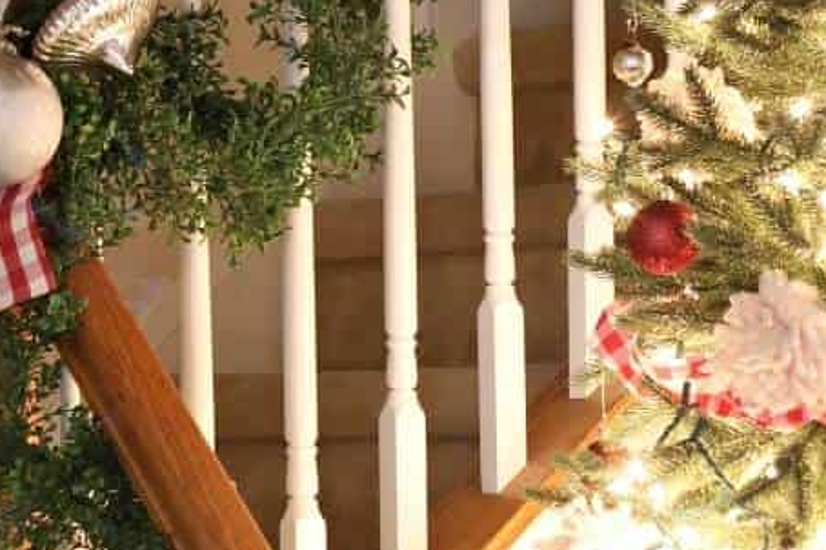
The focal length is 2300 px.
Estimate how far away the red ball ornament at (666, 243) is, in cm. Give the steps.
Edges: (661, 199), (661, 278)
Real span: about 6.7 cm
Span in pixels = 278 - 199 = 79 px
Distance = focal length * real span / span in pixels = 2300 * 6.7 / 79 = 195.1 cm
